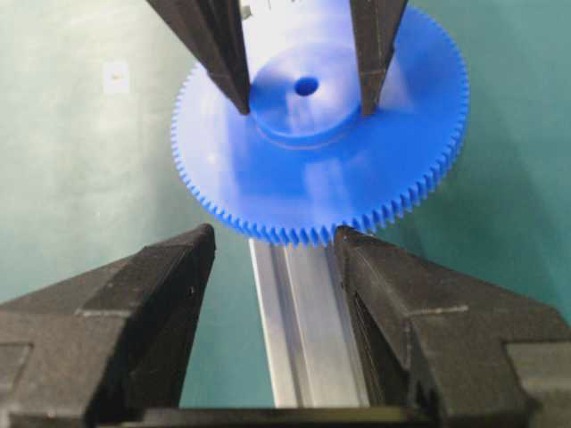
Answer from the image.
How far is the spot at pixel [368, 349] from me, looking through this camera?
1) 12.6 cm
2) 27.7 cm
1

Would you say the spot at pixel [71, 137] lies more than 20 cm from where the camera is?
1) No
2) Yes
2

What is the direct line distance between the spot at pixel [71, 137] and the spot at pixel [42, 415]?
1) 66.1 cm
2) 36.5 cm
2

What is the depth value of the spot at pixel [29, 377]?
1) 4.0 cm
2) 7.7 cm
2

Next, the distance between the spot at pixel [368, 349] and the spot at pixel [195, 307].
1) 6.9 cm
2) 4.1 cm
2

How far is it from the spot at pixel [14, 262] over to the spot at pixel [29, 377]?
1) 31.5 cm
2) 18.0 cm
1

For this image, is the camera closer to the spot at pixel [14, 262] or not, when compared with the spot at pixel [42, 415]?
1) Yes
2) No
2

